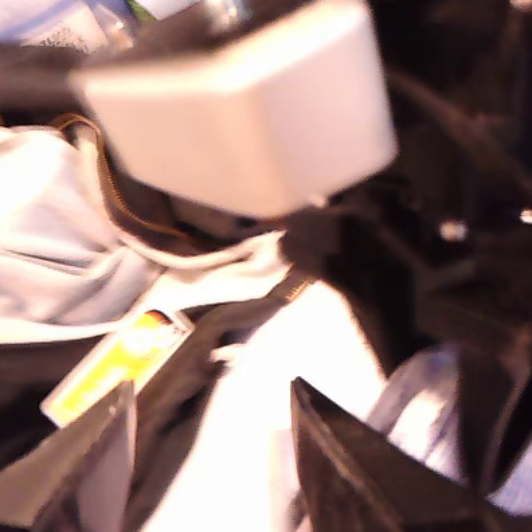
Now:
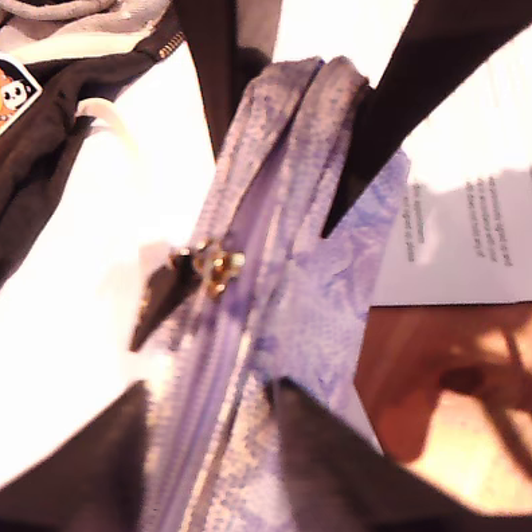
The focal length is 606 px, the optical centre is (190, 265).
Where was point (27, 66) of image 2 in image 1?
[179, 311]
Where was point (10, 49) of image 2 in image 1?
[166, 294]
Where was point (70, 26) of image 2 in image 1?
[215, 272]
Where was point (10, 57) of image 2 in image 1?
[164, 306]
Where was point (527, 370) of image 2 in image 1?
out of view
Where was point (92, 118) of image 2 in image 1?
[226, 362]
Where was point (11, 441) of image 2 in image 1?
out of view
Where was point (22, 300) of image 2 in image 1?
out of view
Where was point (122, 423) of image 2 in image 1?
on the gripper
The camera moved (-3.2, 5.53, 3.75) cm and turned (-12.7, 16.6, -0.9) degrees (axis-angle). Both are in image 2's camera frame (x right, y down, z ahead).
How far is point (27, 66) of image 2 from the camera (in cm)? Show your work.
Match in image 1: (179, 311)
Lens distortion: small
Without the rotation = (179, 311) rotated by (12.7, -16.6, 0.9) degrees = (-4, 172)
Shift in y = 172 - 66 = 106 px
Pixels from centre = 172 - 265 = -93 px
Depth = (focal length * move down - pixels from centre * move ahead) / shift = (606 * 5.53 - (-93) * 3.75) / 106 = (3351.18 - (-348.75)) / 106 = 3699.93 / 106 = 34.9 cm
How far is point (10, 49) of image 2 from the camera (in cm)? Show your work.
Match in image 1: (166, 294)
Lens distortion: small
Without the rotation = (166, 294) rotated by (12.7, -16.6, 0.9) degrees = (-19, 154)
Shift in y = 154 - 49 = 105 px
Pixels from centre = 154 - 265 = -111 px
Depth = (focal length * move down - pixels from centre * move ahead) / shift = (606 * 5.53 - (-111) * 3.75) / 105 = (3351.18 - (-416.25)) / 105 = 3767.43 / 105 = 35.9 cm
